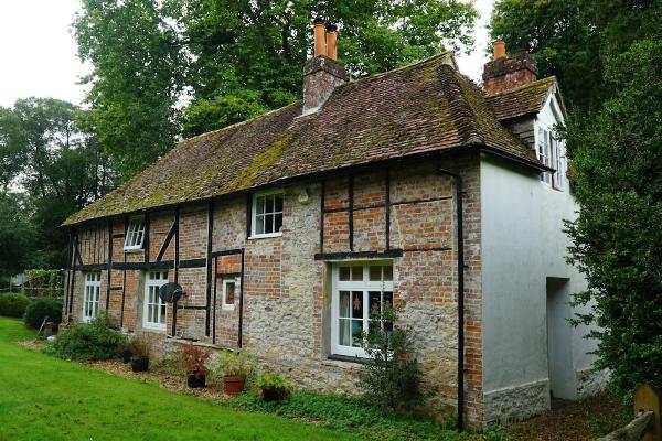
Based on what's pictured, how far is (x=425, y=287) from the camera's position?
864cm

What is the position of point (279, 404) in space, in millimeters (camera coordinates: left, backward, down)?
(903, -9461, 3233)

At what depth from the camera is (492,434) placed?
7516 mm

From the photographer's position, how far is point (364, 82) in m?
13.2

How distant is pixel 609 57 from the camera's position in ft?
23.2

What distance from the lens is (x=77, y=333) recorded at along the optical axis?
15359 mm

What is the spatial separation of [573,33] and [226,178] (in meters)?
14.8

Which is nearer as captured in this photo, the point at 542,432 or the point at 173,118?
the point at 542,432

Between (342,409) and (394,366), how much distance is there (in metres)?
1.20

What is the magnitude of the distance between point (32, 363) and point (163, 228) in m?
4.50

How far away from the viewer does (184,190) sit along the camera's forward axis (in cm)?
1432

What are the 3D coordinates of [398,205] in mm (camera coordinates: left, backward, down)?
(-1157, -9164, -254)

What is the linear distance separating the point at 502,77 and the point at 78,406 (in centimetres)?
1064

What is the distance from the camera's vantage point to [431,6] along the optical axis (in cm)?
2314

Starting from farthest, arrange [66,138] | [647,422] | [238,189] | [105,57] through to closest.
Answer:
[66,138], [105,57], [238,189], [647,422]

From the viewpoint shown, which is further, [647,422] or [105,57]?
[105,57]

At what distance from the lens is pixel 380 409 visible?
8477 mm

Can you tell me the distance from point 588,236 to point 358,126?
5739mm

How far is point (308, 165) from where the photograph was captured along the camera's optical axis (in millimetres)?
10477

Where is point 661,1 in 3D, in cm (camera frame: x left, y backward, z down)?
(-598, -973, -397)

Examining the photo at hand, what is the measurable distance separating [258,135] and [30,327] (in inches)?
533

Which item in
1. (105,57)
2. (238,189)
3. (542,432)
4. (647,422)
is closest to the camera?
(647,422)

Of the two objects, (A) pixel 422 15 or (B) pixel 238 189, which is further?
(A) pixel 422 15
